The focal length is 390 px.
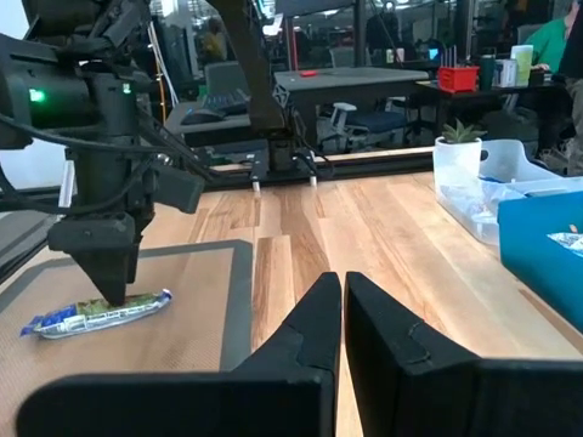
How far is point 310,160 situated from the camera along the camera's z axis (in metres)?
0.76

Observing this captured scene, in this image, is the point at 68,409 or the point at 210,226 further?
the point at 210,226

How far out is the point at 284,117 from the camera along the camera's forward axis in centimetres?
70.4

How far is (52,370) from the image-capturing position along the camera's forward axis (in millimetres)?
343

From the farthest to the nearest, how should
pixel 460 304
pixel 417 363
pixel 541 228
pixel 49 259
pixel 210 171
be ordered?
pixel 210 171
pixel 49 259
pixel 541 228
pixel 460 304
pixel 417 363

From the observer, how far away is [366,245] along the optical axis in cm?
50.6

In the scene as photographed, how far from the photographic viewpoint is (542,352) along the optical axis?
0.977ft

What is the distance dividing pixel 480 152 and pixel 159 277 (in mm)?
532

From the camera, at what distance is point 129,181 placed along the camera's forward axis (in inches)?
12.76

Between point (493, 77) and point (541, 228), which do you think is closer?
point (541, 228)

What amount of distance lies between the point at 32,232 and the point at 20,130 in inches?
19.52

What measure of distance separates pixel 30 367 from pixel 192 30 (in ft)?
11.57

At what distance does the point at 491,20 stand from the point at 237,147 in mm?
3081

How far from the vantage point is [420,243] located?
498mm

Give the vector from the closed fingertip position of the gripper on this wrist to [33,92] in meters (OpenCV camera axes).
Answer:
(-0.187, -0.104, 0.160)

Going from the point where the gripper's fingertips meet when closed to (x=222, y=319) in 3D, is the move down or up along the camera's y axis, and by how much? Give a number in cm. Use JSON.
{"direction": "down", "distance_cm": 8.1}

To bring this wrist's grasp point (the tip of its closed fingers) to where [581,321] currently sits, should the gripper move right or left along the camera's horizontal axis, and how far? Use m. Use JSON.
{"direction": "right", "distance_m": 0.229}

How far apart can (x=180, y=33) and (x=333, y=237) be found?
11.138 feet

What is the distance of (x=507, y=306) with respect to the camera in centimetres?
35.3

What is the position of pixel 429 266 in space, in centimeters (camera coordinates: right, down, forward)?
(15.6, 5.4, 44.2)

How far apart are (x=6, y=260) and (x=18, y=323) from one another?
19.2cm

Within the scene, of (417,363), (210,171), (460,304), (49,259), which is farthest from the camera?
(210,171)

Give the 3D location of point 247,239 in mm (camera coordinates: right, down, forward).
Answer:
(-61, 30, 556)

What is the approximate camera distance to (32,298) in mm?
462

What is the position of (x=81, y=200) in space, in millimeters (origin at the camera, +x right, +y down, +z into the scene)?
(-169, -14, 322)

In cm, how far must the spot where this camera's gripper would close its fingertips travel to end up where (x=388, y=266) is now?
35.8
